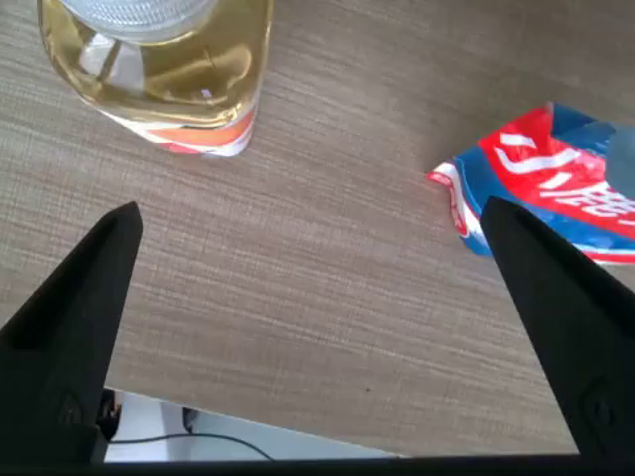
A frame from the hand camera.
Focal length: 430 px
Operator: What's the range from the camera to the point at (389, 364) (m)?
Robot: About 0.295 metres
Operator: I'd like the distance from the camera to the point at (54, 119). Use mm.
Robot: About 241 millimetres
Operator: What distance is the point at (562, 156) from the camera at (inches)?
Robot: About 7.0 inches
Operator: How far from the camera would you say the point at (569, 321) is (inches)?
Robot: About 3.6 inches
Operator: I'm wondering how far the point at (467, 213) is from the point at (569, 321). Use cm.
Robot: About 18.2 centimetres
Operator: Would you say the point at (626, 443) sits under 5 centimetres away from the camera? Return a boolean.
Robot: False
